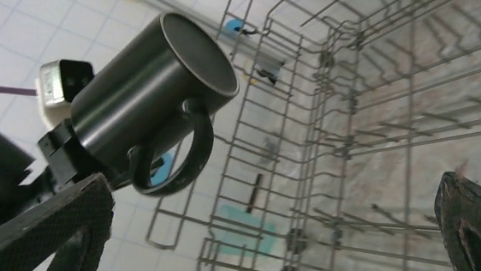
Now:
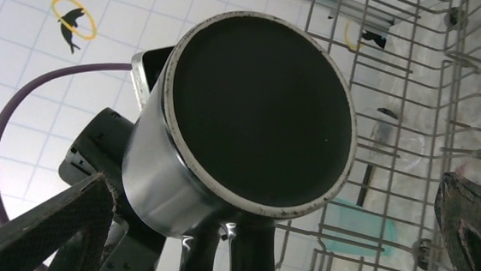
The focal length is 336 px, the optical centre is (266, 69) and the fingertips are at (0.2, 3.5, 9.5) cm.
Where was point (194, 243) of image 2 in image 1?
[139, 151]
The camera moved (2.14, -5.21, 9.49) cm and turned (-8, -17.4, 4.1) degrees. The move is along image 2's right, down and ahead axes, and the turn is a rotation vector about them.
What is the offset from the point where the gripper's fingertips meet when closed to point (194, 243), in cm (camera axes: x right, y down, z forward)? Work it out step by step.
Same point in image 1: (139, 151)
Lens distortion: small
Without the rotation = (139, 151) rotated by (8, 17.4, -4.1) degrees = (252, 104)
Parallax in y = 104 - 243 = -139 px
Pixels from centre = 104 - 69 = 35 px
Depth = (focal length * move down - pixels from centre * move ahead) / parallax = (336 * (-5.21) - 35 * 9.49) / (-139) = (-1750.56 - 332.15) / (-139) = -2082.71 / (-139) = 15.0 cm
Right of the camera = (x - centre x) * depth / focal length = (194 - 266) * 15.0 / 336 = -3.2 cm
Down from the camera = (y - centre y) * depth / focal length = (243 - 69) * 15.0 / 336 = 7.8 cm
From the fingertips = (right, down, depth) - fingertips = (-3.2, 7.8, 15.0) - (0.2, 3.5, 9.5) = (-3.4, 4.3, 5.5) cm
Would the fingertips close on that exact spot? no
